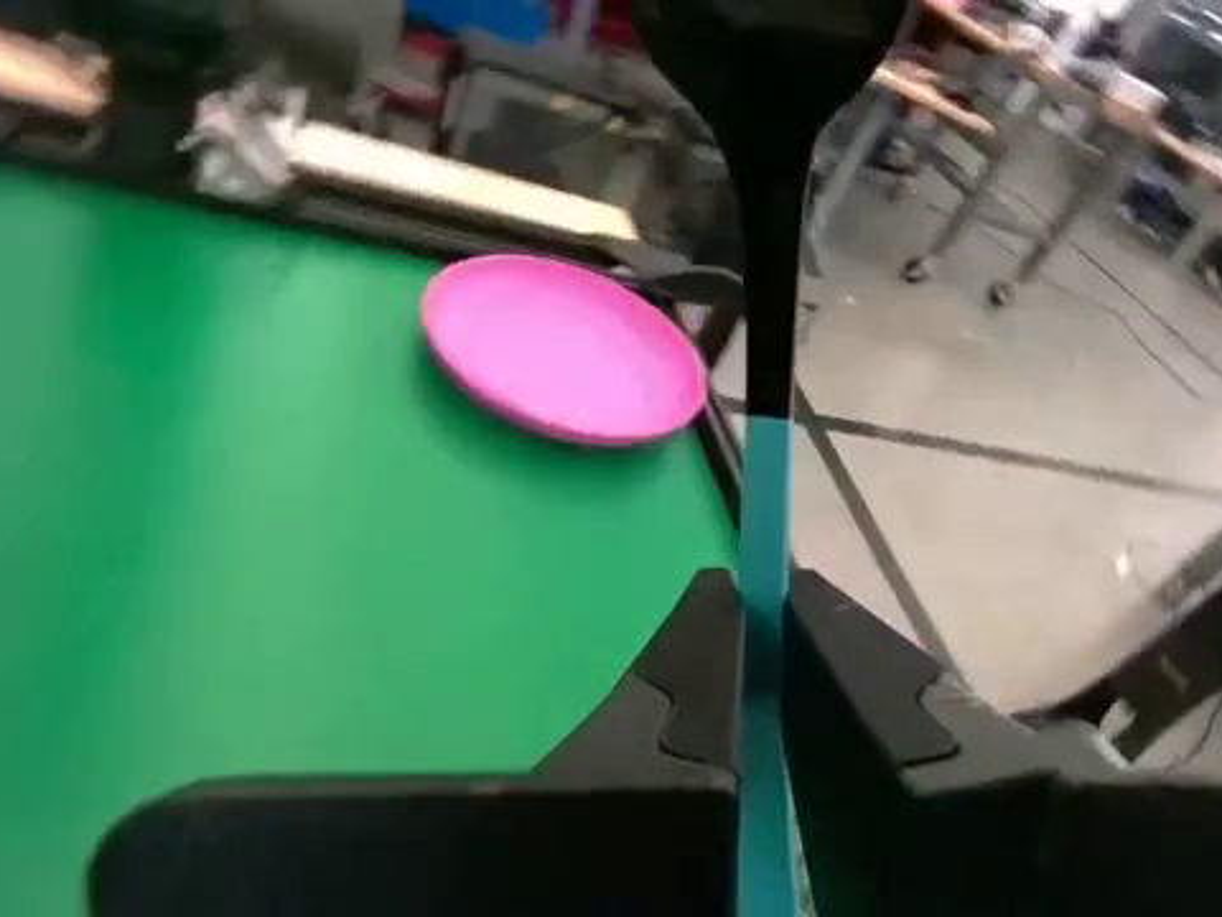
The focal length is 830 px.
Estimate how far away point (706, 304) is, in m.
0.710
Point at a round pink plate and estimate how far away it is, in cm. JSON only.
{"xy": [566, 355], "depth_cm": 58.2}
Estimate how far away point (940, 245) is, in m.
3.741
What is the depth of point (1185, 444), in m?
3.570
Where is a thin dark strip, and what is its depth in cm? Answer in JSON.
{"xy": [838, 472], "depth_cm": 226.8}
